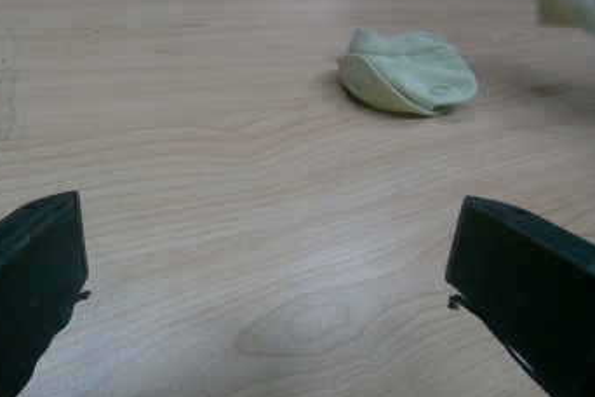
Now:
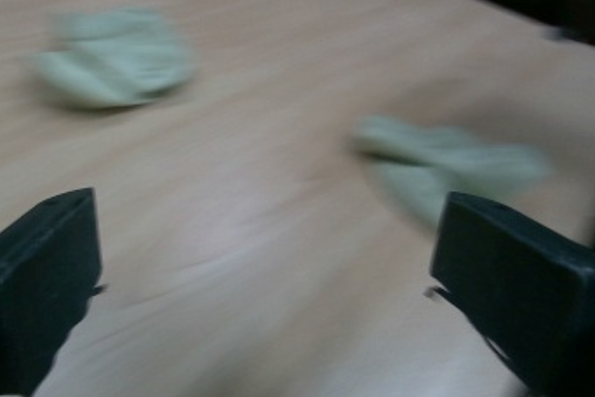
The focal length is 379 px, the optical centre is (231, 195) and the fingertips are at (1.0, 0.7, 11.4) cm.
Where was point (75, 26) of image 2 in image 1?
[366, 43]
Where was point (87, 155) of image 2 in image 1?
[387, 145]
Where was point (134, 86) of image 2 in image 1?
[425, 98]
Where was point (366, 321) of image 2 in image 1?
out of view
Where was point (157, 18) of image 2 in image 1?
[450, 46]
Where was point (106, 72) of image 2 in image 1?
[399, 82]
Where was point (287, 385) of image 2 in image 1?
out of view
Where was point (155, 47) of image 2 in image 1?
[446, 70]
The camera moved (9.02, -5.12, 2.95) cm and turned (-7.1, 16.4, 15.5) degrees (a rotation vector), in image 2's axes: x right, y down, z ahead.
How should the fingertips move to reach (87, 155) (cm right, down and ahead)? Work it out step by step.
Match in image 1: (387, 145)
Lens distortion: small
Corrected for the turn = (387, 145) rotated by (7.1, -16.4, -15.5) degrees = (250, 77)
Shift in x = 250 - 87 = 163 px
Pixels from centre = 250 - 231 = 19 px
Depth = (focal length · move right - pixels from centre · move ahead) / shift = (379 · 9.02 - 19 · 2.95) / 163 = (3418.58 - 56.05) / 163 = 3362.53 / 163 = 20.6 cm
Right of the camera = (x - centre x) · depth / focal length = (87 - 231) · 20.6 / 379 = -7.8 cm
Down from the camera = (y - centre y) · depth / focal length = (155 - 195) · 20.6 / 379 = -2.2 cm
Offset = (right, down, depth) - fingertips = (-7.8, -2.2, 20.6) - (1.0, 0.7, 11.4) = (-8.8, -2.9, 9.2) cm
Between the fingers? no
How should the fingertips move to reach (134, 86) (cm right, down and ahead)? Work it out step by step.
Match in image 1: (425, 98)
Lens distortion: small
Corrected for the turn = (425, 98) rotated by (7.1, -16.4, -15.5) degrees = (273, 24)
Shift in x = 273 - 134 = 139 px
Pixels from centre = 273 - 231 = 42 px
Depth = (focal length · move right - pixels from centre · move ahead) / shift = (379 · 9.02 - 42 · 2.95) / 139 = (3418.58 - 123.9) / 139 = 3294.68 / 139 = 23.7 cm
Right of the camera = (x - centre x) · depth / focal length = (134 - 231) · 23.7 / 379 = -6.1 cm
Down from the camera = (y - centre y) · depth / focal length = (86 - 195) · 23.7 / 379 = -6.8 cm
Offset = (right, down, depth) - fingertips = (-6.1, -6.8, 23.7) - (1.0, 0.7, 11.4) = (-7.1, -7.5, 12.3) cm
Between the fingers? no
